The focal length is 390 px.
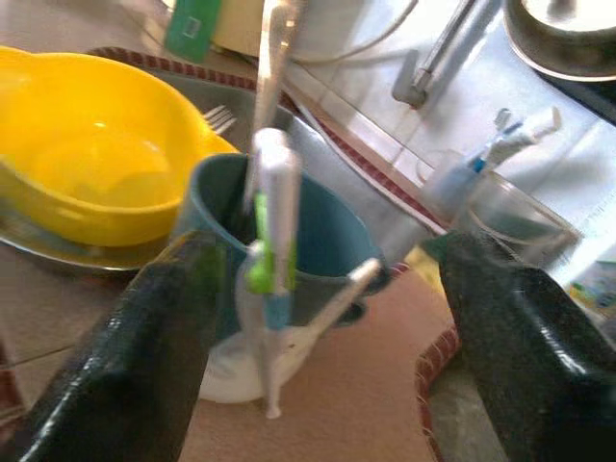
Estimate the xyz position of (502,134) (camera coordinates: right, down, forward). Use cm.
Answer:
(23.4, -10.9, 46.6)

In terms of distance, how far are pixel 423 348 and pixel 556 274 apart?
0.796 ft

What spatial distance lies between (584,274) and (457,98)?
296mm

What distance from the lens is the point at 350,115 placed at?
688 mm

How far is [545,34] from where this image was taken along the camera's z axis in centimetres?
44.4

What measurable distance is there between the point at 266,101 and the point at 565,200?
48.1 cm

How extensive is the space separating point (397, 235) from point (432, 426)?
326mm

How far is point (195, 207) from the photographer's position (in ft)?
0.450

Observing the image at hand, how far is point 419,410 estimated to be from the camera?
0.810 feet

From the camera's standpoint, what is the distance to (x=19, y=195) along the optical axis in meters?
0.167

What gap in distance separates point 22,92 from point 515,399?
0.249 m

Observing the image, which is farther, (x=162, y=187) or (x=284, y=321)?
(x=162, y=187)

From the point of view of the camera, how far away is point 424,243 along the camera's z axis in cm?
39.4

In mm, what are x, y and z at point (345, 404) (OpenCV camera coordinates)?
(21, 103, 222)

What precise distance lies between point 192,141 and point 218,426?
16.1 centimetres

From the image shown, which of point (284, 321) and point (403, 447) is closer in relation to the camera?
point (284, 321)

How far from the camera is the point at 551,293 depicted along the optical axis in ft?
0.215

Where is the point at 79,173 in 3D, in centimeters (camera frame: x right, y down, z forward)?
(-13.1, -2.9, 22.1)

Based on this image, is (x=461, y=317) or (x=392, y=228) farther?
(x=392, y=228)

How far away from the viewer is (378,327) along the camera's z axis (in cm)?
29.2

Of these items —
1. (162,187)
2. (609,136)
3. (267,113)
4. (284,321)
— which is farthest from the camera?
(609,136)

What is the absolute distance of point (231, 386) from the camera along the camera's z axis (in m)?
0.166

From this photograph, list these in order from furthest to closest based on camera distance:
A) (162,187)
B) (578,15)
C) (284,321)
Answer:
(578,15) > (162,187) > (284,321)
